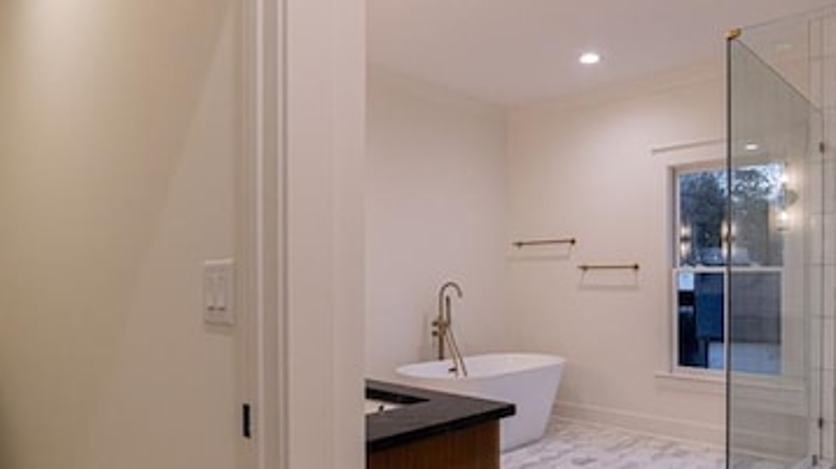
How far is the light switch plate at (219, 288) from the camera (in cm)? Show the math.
Opposite edges: (218, 259), (218, 325)
Actual size ≈ 12.5 cm
Size in pixels = 325 - 259 = 66 px
Focal length ≈ 610 px
Distance = focal length · actual size / size in pixels = 610 · 12.5 / 66 = 115.5 cm
